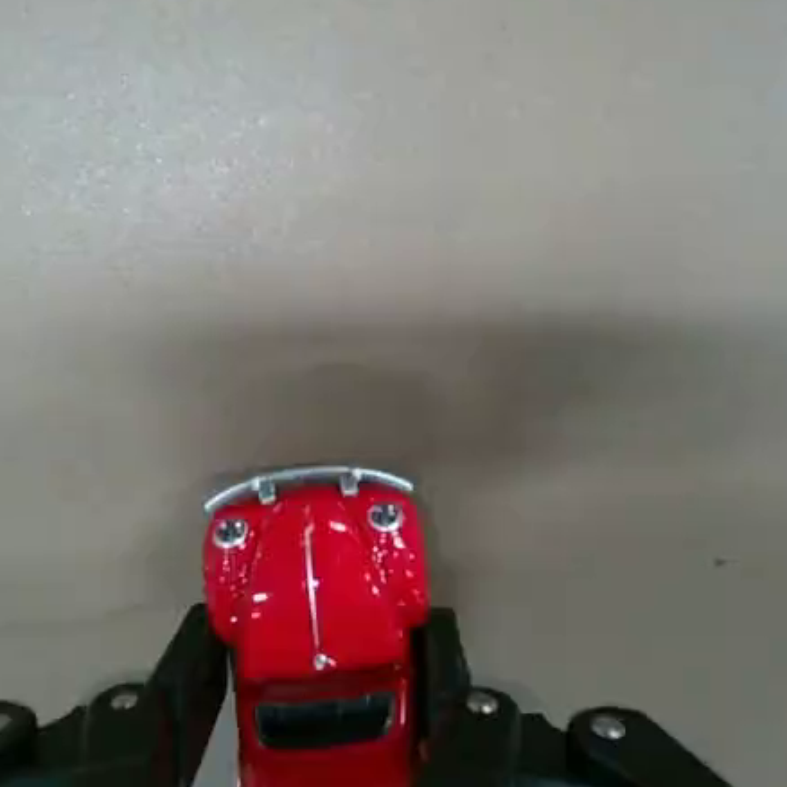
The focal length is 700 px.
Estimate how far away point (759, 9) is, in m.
0.13
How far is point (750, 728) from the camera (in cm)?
16.8
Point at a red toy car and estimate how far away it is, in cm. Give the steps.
Pixel: (313, 548)
Endpoints: (230, 651), (410, 651)
Size in pixels = 410 - 230 = 180 px
True size ≈ 3.4 cm
Depth = focal length * true size / size in pixels = 700 * 3.4 / 180 = 13.2 cm
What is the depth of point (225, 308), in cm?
14.9
